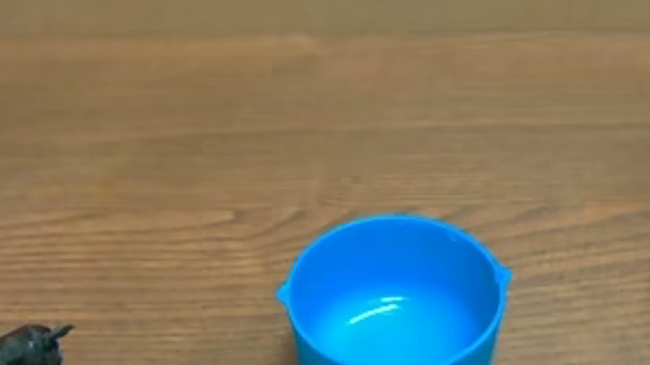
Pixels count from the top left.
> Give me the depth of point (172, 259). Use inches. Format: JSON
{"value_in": 15.1}
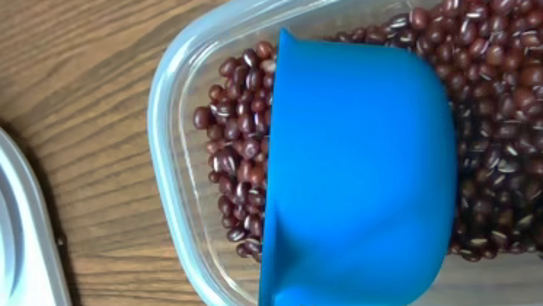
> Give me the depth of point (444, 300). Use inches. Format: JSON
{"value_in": 8.0}
